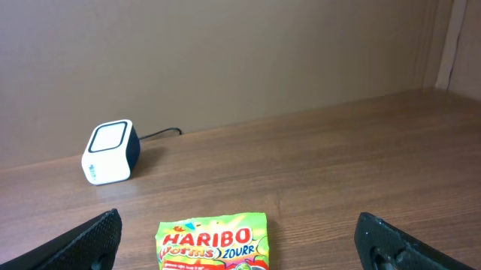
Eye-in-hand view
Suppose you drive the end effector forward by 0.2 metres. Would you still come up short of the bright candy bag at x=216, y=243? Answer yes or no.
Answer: no
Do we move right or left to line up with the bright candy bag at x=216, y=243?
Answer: Left for the bright candy bag at x=216, y=243.
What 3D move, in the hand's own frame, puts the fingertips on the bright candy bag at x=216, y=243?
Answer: You'd move 0.027 metres to the left, 0.161 metres down and 0.131 metres forward.
